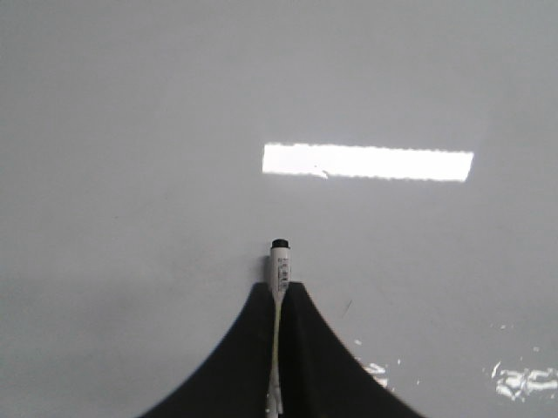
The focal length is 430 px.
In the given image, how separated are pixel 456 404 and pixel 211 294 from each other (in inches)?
8.27

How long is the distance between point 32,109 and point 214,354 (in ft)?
1.17

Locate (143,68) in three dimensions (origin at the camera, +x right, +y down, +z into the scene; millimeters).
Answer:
(-122, -111, 388)

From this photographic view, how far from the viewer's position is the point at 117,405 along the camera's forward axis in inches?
12.09

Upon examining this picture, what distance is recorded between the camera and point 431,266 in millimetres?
368

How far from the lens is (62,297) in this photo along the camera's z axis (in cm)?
32.3

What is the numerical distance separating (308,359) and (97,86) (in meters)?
0.36

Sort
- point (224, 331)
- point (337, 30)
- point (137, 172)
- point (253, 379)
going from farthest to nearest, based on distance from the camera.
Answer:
point (337, 30)
point (137, 172)
point (224, 331)
point (253, 379)

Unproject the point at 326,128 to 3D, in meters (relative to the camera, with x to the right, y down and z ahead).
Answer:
(0.043, -0.058, 0.392)

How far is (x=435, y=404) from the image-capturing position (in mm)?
337

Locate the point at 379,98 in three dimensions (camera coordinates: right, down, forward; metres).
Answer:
(0.094, -0.088, 0.407)

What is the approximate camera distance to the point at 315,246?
1.178ft

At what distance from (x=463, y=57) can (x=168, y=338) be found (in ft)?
1.24

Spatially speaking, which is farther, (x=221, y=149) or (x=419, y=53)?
(x=419, y=53)

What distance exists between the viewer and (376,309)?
1.151ft

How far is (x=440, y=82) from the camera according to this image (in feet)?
1.38

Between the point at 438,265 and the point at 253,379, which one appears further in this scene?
the point at 438,265

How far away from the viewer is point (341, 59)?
1.360 feet

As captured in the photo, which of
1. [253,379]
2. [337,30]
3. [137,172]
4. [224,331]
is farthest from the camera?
[337,30]

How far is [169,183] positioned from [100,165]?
5.7 centimetres

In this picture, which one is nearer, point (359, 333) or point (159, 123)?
point (359, 333)

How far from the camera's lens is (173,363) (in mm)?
320

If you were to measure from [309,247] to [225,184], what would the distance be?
0.291 ft
